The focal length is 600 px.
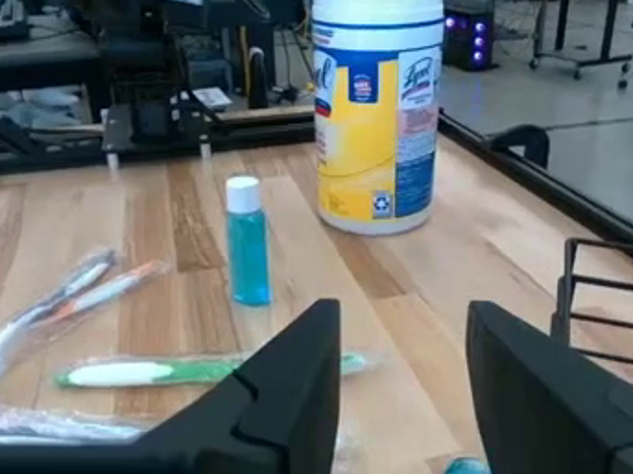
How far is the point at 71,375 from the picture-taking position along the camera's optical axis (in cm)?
37.2

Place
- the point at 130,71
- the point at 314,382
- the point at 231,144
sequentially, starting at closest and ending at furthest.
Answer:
the point at 314,382 → the point at 130,71 → the point at 231,144

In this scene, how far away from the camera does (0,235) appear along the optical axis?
1.835ft

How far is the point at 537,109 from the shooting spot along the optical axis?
3.908 m

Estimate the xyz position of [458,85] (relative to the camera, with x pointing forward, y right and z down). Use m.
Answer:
(4.521, 1.091, -1.161)

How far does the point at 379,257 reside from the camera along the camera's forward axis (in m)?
0.500

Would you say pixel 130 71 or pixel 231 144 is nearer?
pixel 130 71

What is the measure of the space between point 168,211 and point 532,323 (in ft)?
1.169

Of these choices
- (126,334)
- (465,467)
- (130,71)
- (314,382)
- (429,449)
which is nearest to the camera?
(314,382)

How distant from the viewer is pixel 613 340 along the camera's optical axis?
0.390 metres

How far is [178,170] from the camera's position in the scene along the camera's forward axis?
0.693 m

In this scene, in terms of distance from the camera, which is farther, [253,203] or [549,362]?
[253,203]

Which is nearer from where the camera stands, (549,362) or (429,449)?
(549,362)

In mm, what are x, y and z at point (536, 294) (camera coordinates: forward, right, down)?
(441, 164, 42)

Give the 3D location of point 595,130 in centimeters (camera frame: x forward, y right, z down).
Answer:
(348.8, 166.9, -64.1)

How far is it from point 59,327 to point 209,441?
40.4 centimetres

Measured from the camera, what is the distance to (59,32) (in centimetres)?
118.2

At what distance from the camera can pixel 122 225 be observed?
1.861ft

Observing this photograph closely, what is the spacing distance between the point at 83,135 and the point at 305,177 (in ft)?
1.006

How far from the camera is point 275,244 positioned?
0.527 metres

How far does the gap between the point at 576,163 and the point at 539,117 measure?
0.799 m

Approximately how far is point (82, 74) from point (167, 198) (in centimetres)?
57.8

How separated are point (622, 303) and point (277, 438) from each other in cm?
43.1
